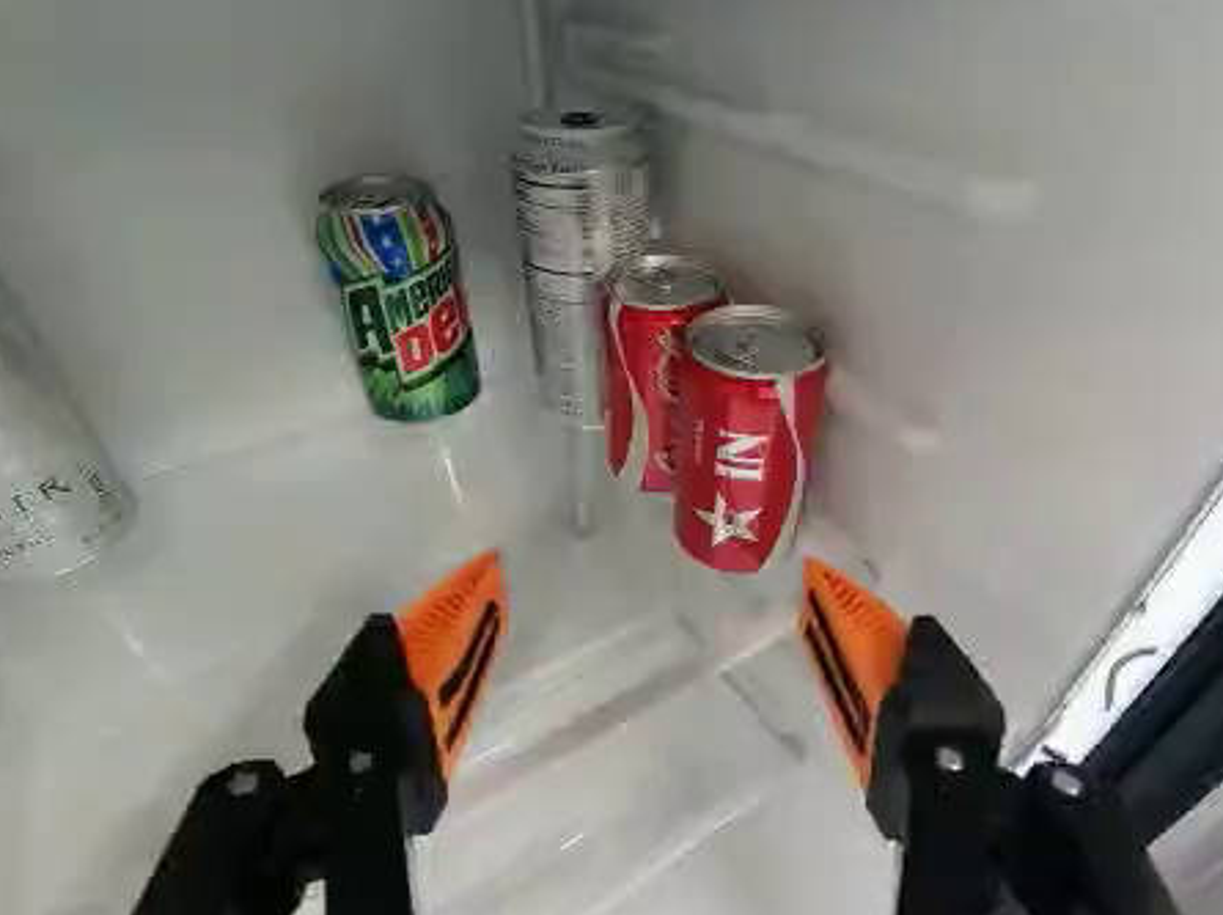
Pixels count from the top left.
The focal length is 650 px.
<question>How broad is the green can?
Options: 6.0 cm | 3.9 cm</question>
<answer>6.0 cm</answer>
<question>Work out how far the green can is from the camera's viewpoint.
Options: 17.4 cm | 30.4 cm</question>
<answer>30.4 cm</answer>
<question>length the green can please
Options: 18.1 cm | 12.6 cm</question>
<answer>12.6 cm</answer>
